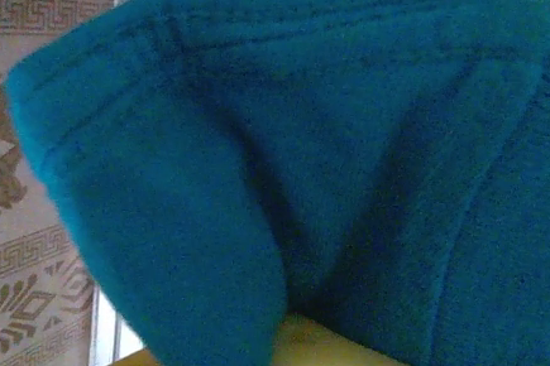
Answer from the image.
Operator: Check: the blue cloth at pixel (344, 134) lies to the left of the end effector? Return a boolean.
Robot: false
